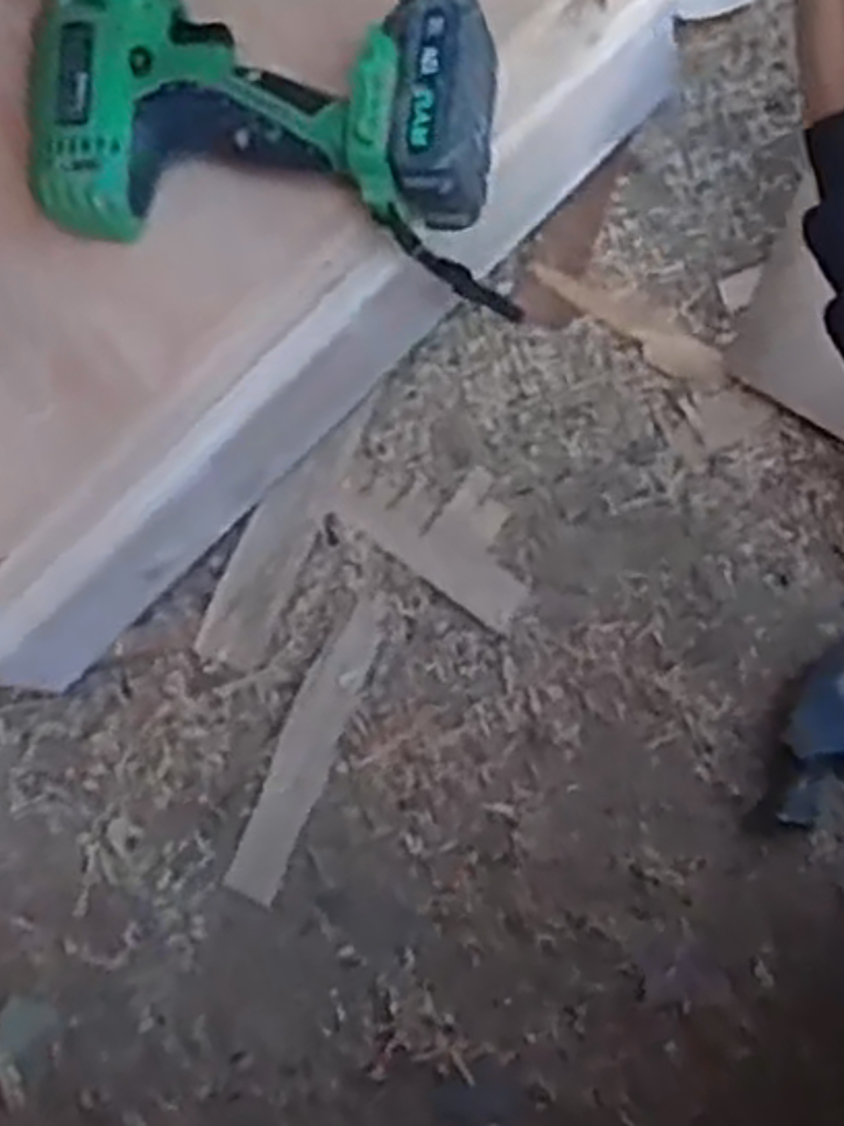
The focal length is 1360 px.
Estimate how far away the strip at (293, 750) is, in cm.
74.0
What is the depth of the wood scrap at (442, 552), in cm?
75.5
